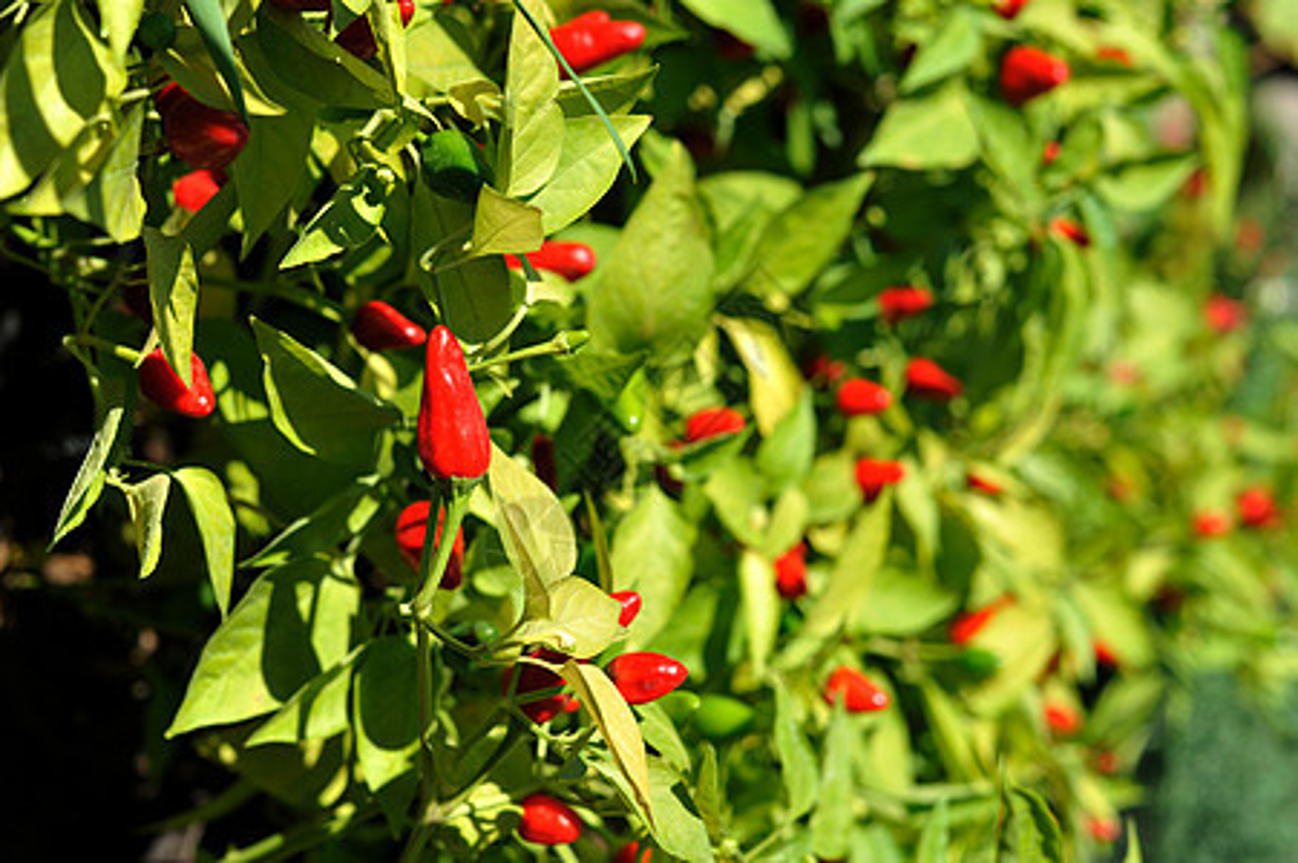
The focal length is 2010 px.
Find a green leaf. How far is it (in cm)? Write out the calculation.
Position in the image: (657, 274)
Edges: (640, 349), (683, 148)
Apparent size = √((683 - 640)² + (349 - 148)²) = 206 px
Real size ≈ 4.7 cm
Distance = focal length · real size / apparent size = 2010 · 4.7 / 206 = 45.9 cm
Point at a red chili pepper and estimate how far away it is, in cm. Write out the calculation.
Position in the image: (450, 415)
Edges: (438, 326), (459, 478)
Apparent size = √((459 - 438)² + (478 - 326)²) = 153 px
Real size ≈ 2.9 cm
Distance = focal length · real size / apparent size = 2010 · 2.9 / 153 = 38.1 cm
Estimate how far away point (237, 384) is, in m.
0.449
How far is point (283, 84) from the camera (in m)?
0.396
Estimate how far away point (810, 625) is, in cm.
53.3
